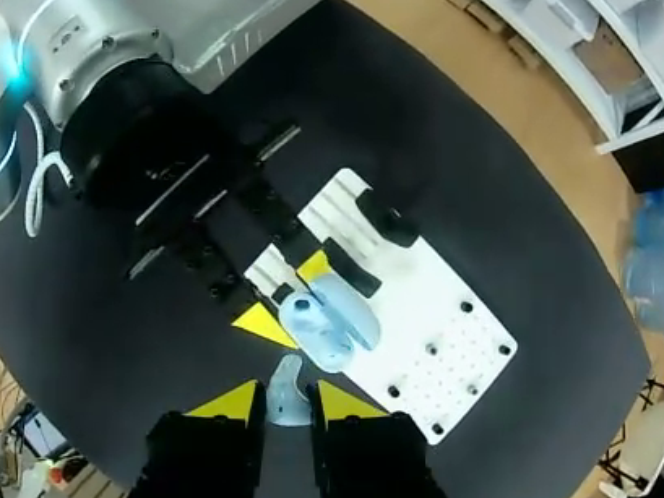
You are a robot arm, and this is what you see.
Straight-line distance, the earbud @ (x=286, y=390) to the case @ (x=328, y=321): 0.078 m.
The z-distance from the camera to the earbud @ (x=286, y=390) is 0.100 m.
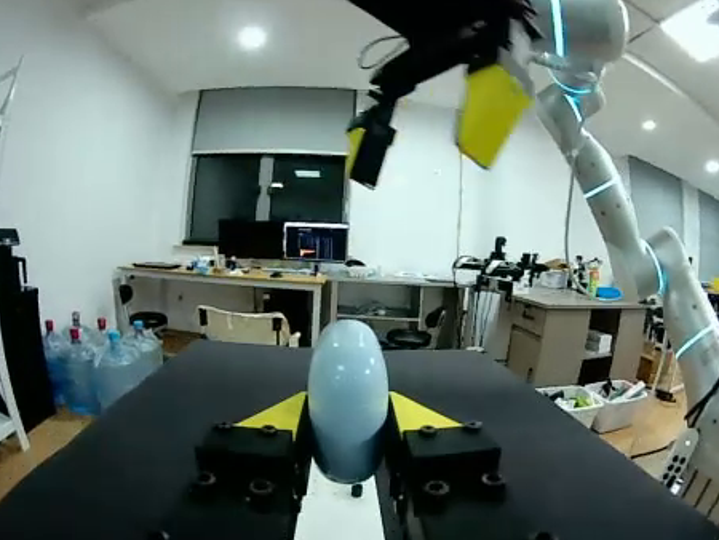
Straight-line distance, the case @ (x=347, y=392) to the spot at pixel (x=382, y=492): 0.256 m.
The z-distance from the camera to the spot at pixel (x=457, y=154) is 2.952 m.
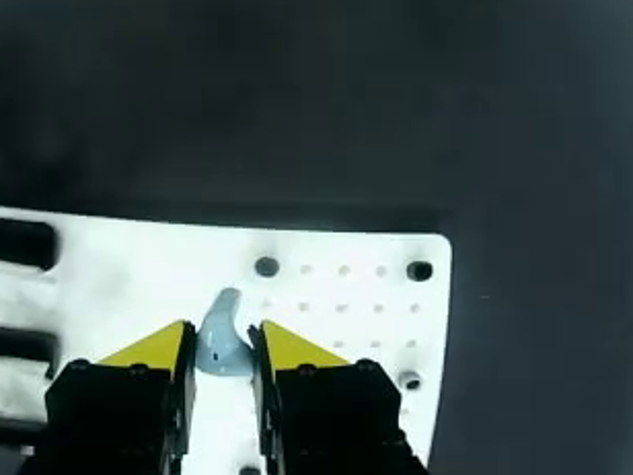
Straight-line distance, the spot at pixel (x=315, y=38) to the earbud @ (x=222, y=340): 0.199 m.
The z-distance from the camera to the spot at pixel (x=315, y=38) is 0.239 m.
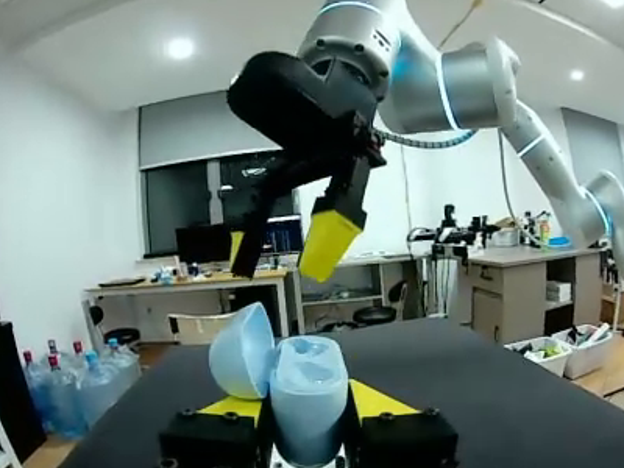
Straight-line distance, the spot at pixel (x=398, y=55) to the case @ (x=304, y=393): 0.353 m.
The z-distance from the camera to the case @ (x=304, y=393) is 0.092 m.
